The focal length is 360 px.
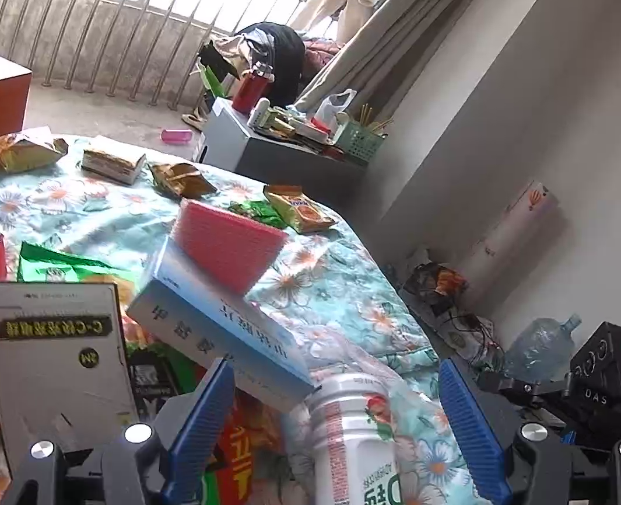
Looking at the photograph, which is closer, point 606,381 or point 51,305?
point 51,305

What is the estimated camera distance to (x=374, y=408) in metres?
0.240

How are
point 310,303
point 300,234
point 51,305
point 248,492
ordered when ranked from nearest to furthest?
point 51,305 < point 248,492 < point 310,303 < point 300,234

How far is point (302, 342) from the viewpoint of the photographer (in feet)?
1.110

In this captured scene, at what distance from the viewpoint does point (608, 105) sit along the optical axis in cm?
118.3

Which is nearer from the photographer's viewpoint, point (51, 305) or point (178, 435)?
point (178, 435)

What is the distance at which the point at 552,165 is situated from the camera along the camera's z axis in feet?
4.729

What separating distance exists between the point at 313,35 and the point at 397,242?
4.094 ft

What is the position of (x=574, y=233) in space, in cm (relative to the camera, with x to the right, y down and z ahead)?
(123.5, -11.0, 135.4)

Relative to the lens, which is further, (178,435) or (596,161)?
(596,161)

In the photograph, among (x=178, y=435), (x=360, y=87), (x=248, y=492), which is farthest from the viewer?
(x=360, y=87)

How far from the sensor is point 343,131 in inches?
51.74

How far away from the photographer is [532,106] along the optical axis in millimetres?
1416

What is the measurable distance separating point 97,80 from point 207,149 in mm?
1248

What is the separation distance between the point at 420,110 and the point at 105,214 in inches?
53.94

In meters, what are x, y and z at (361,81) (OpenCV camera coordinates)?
(0.206, -0.741, 1.416)

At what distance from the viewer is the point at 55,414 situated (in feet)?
0.410

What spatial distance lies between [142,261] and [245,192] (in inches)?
9.51

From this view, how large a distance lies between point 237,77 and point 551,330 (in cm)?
180.6

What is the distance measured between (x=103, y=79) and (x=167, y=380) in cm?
226.3

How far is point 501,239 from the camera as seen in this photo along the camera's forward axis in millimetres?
1448

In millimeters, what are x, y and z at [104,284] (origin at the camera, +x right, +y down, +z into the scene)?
(-117, 16, 179)

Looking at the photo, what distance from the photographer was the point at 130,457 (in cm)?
6.3
